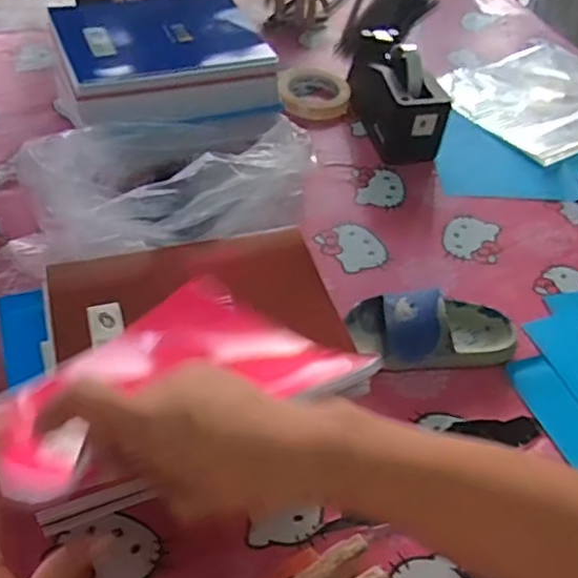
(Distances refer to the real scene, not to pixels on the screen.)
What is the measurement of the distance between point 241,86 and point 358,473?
2.022ft

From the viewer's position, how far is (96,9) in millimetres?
1011

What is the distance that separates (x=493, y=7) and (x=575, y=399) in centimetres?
96.8

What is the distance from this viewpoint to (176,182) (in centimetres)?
66.1

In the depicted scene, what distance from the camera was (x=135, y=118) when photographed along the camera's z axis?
74.5 centimetres

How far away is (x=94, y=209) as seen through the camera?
2.133 ft

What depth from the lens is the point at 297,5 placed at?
1126 millimetres

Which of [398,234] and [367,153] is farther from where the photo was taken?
[367,153]

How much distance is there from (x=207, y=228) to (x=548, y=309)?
1.300ft

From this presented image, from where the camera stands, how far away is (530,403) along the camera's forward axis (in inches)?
24.89

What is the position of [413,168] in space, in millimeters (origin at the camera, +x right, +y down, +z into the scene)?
(170, -164, 876)

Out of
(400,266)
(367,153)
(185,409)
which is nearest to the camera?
(185,409)

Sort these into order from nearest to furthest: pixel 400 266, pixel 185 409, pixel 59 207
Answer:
pixel 185 409, pixel 59 207, pixel 400 266

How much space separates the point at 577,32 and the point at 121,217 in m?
2.207

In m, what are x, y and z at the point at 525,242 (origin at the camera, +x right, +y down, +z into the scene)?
(0.295, -0.058, 0.794)

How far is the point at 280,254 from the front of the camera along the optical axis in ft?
1.934

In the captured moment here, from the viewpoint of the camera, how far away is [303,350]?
0.531m

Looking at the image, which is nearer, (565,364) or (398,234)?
(565,364)

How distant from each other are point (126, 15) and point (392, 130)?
481 millimetres

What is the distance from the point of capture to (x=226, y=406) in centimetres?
27.7

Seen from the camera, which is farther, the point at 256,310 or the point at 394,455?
the point at 256,310

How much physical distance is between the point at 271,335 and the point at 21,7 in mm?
892

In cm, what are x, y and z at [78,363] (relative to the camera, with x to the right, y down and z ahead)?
(-17.6, 6.2, 52.3)
